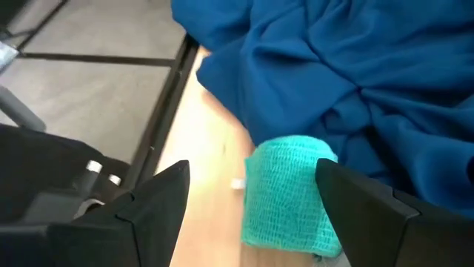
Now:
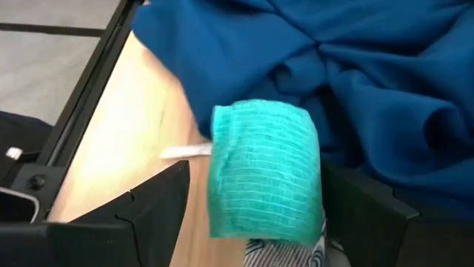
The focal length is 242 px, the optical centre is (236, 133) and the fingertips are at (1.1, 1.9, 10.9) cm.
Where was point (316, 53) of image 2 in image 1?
[359, 97]
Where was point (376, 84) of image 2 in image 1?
[420, 130]
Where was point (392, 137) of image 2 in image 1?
[439, 176]
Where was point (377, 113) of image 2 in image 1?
[424, 155]
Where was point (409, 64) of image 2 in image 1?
[450, 114]
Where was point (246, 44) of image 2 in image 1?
[300, 91]
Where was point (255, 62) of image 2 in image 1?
[309, 106]
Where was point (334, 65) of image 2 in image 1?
[377, 108]
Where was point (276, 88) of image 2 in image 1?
[325, 127]
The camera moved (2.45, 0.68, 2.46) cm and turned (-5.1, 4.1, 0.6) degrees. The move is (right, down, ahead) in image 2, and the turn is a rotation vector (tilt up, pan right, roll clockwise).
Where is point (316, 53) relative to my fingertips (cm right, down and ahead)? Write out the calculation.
In image 1: (359, 97)
Lens distortion: small
Corrected for the turn = (359, 97) rotated by (5.1, -4.1, -0.6) degrees = (339, 75)
Parallax in x = 339 - 316 = 23 px
Pixels from centre = 339 - 236 = 103 px
Depth = (focal length * move right - pixels from centre * move ahead) / parallax = (242 * 2.45 - 103 * 2.46) / 23 = (592.9 - 253.38) / 23 = 339.52 / 23 = 14.8 cm
Right of the camera = (x - centre x) * depth / focal length = (316 - 236) * 14.8 / 242 = 4.9 cm
Down from the camera = (y - centre y) * depth / focal length = (53 - 133) * 14.8 / 242 = -4.9 cm
From the fingertips = (right, down, depth) - fingertips = (4.9, -4.9, 14.8) - (1.1, 1.9, 10.9) = (3.8, -6.8, 3.9) cm
If I closed now, would that point be between the fingertips? no
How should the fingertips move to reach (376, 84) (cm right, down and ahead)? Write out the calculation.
In image 1: (420, 130)
Lens distortion: small
Corrected for the turn = (420, 130) rotated by (5.1, -4.1, -0.6) degrees = (395, 107)
Parallax in y = 107 - 84 = 23 px
Pixels from centre = 107 - 133 = -26 px
Depth = (focal length * move down - pixels from centre * move ahead) / parallax = (242 * 0.68 - (-26) * 2.46) / 23 = (164.56 - (-63.96)) / 23 = 228.52 / 23 = 9.9 cm
Right of the camera = (x - centre x) * depth / focal length = (376 - 236) * 9.9 / 242 = 5.7 cm
Down from the camera = (y - centre y) * depth / focal length = (84 - 133) * 9.9 / 242 = -2.0 cm
From the fingertips = (right, down, depth) - fingertips = (5.7, -2.0, 9.9) - (1.1, 1.9, 10.9) = (4.6, -3.9, -1.0) cm
If I closed now, would that point be between the fingertips? no
